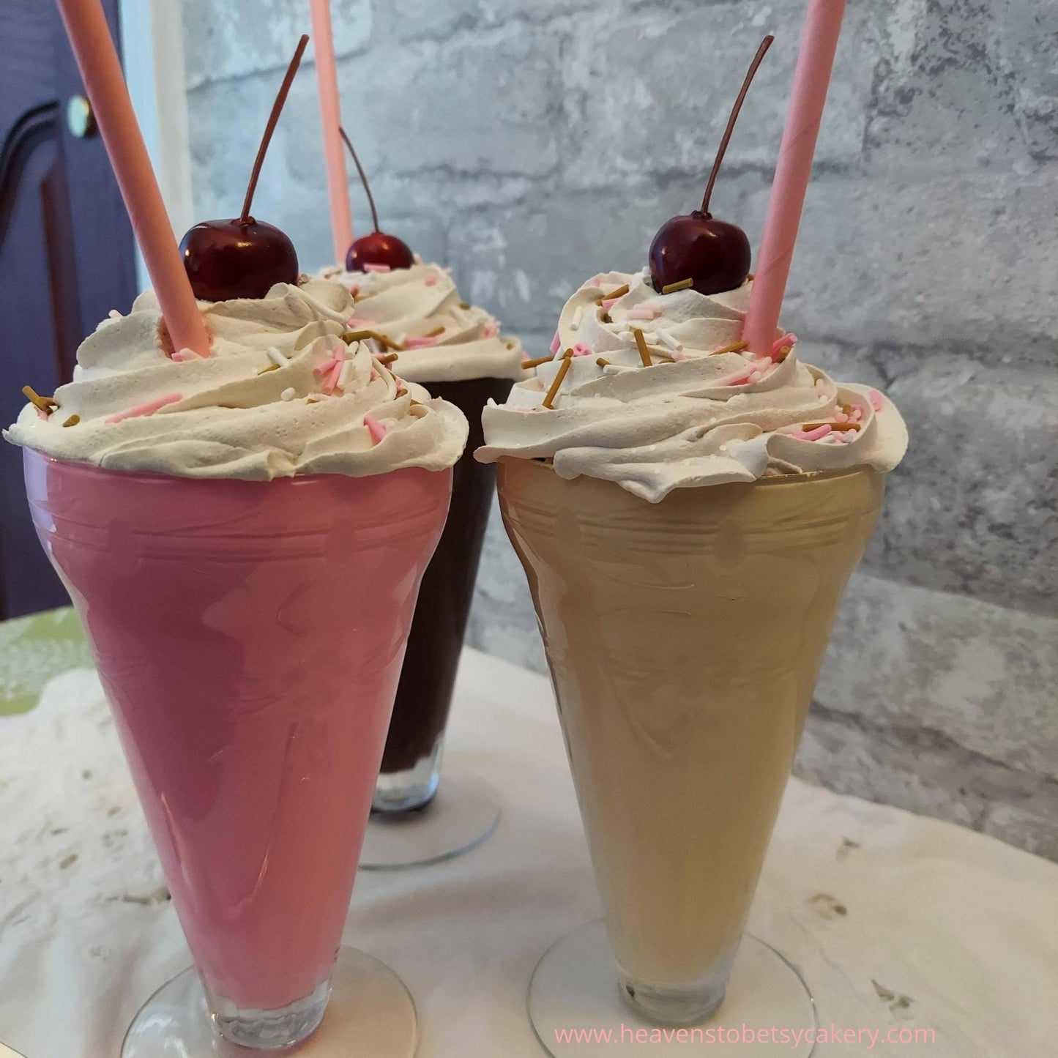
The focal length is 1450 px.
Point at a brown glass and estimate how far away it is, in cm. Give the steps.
Position in the image: (446, 589)
Edge pixels: (408, 769), (487, 379)
Span in pixels = √((487 − 408)² + (769 − 379)²) = 398 px
Real span ≈ 12.5 cm
Depth = focal length × real span ÷ span in pixels = 1450 × 12.5 ÷ 398 = 45.5 cm
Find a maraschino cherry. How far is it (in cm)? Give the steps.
Position in the image: (244, 237)
Edge pixels: (222, 301), (304, 36)
Span in pixels = √((304 − 222)² + (301 − 36)²) = 277 px
Real span ≈ 6.5 cm
Depth = focal length × real span ÷ span in pixels = 1450 × 6.5 ÷ 277 = 34.0 cm
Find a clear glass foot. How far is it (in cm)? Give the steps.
Position in the image: (433, 825)
Edge pixels: (360, 860), (497, 796)
Span in pixels = √((497 − 360)² + (860 − 796)²) = 151 px
Real span ≈ 4.9 cm
Depth = focal length × real span ÷ span in pixels = 1450 × 4.9 ÷ 151 = 47.1 cm
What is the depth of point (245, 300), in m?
0.341
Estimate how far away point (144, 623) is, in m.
0.318
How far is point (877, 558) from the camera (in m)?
0.472
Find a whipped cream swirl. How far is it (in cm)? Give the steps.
Position in the image: (682, 399)
Edge pixels: (485, 408), (901, 421)
Span in pixels = √((901 − 485)² + (421 − 408)²) = 416 px
Real span ≈ 9.7 cm
Depth = focal length × real span ÷ span in pixels = 1450 × 9.7 ÷ 416 = 33.8 cm
